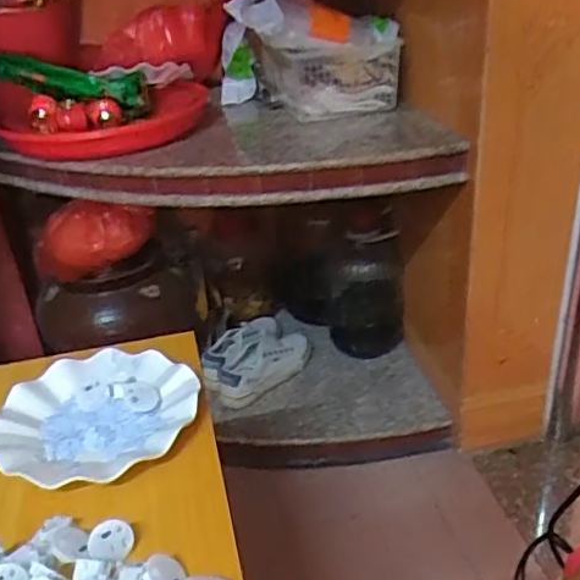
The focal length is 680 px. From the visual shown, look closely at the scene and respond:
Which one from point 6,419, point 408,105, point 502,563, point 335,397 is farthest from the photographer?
point 335,397

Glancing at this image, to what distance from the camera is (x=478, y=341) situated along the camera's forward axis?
3.820ft

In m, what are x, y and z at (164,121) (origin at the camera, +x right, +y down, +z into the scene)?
(-0.192, -0.257, 1.054)

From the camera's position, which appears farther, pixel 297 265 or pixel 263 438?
pixel 297 265

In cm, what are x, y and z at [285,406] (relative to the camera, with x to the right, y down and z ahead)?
(-1.0, 22.8, 133.4)

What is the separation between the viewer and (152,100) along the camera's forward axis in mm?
1130

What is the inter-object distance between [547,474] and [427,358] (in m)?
0.312

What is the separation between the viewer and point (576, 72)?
0.963 metres

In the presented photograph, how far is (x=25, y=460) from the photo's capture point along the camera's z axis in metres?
0.587

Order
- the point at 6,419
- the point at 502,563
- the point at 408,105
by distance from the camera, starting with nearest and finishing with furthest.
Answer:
1. the point at 6,419
2. the point at 502,563
3. the point at 408,105

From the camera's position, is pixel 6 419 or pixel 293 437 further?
pixel 293 437

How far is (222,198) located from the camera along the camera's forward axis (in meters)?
1.011

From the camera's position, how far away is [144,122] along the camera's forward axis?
104.7 centimetres

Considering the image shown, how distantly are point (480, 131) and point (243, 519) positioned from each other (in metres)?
0.716

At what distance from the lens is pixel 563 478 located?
3.965 ft

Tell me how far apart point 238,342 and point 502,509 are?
595mm

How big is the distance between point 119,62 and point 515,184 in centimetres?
66.5

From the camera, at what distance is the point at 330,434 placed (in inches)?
50.15

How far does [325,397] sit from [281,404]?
0.299 ft

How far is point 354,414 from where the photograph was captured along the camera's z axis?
1.314 meters

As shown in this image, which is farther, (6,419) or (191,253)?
(191,253)

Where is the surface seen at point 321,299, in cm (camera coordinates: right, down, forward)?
(7.2, 2.2, 154.1)

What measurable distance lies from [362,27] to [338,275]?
53.5cm
